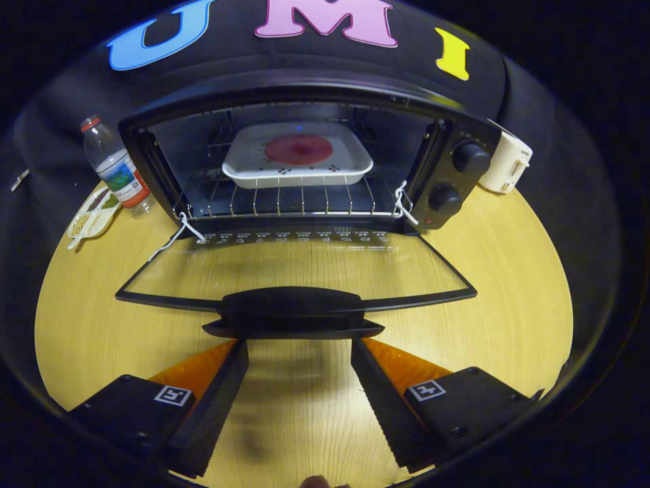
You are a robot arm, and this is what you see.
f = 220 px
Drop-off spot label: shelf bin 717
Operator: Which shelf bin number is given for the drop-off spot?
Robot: The drop-off spot is shelf bin 717.
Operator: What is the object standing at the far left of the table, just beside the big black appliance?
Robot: It is a clear plastic bottle with a red cap and a colourful label.
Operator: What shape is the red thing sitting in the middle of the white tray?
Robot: It is round, looking like a flattened oval from this angle.
Operator: Need the camera-distance difference: the spot at pixel (298,149) minus the spot at pixel (266,177).
Robot: 2.9 centimeters
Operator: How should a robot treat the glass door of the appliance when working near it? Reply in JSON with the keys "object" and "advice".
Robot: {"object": "glass door", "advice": "Move it gently by its handle and avoid pressing down on or knocking the glass."}
